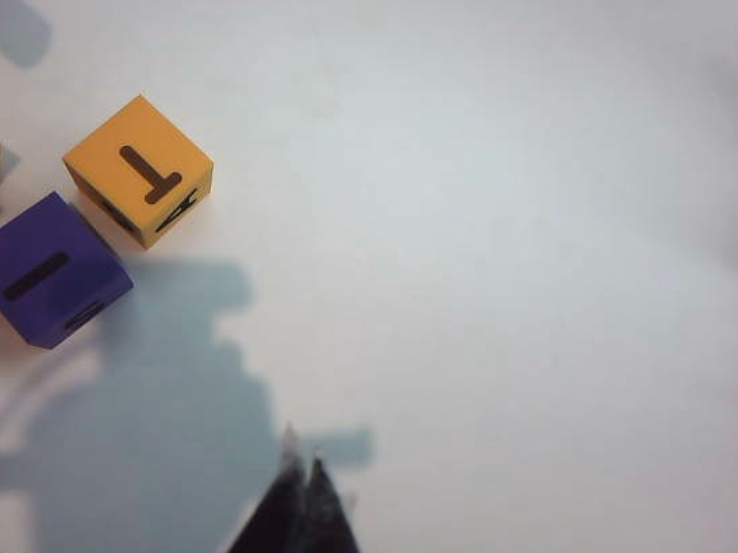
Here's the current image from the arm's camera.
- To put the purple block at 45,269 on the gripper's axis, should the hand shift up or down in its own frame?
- down
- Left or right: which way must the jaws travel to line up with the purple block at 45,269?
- left
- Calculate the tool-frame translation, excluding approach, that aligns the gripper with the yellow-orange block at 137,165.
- 10.7cm left / 4.8cm down
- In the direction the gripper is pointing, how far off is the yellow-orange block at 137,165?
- 21.2cm
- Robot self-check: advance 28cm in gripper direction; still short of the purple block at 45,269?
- no
